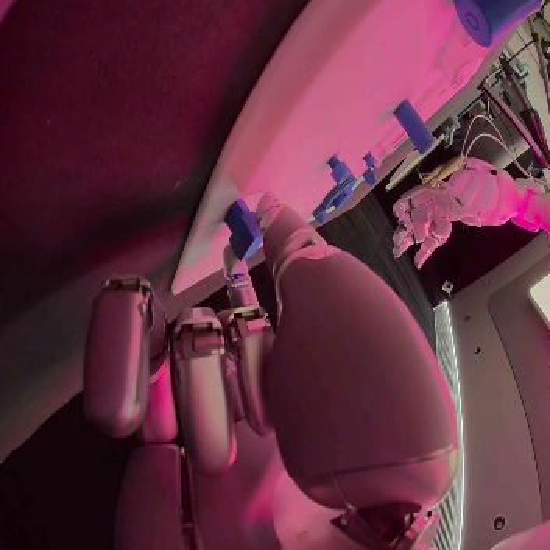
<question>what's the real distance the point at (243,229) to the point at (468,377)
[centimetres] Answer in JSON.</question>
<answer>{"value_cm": 240.3}</answer>
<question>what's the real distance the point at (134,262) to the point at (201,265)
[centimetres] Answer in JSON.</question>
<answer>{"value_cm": 8.2}</answer>
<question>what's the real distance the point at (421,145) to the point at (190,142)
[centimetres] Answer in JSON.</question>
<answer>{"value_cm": 16.2}</answer>
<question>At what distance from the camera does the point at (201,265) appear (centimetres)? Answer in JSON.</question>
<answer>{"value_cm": 18.8}</answer>
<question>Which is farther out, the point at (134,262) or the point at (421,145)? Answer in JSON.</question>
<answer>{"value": "point at (421,145)"}</answer>
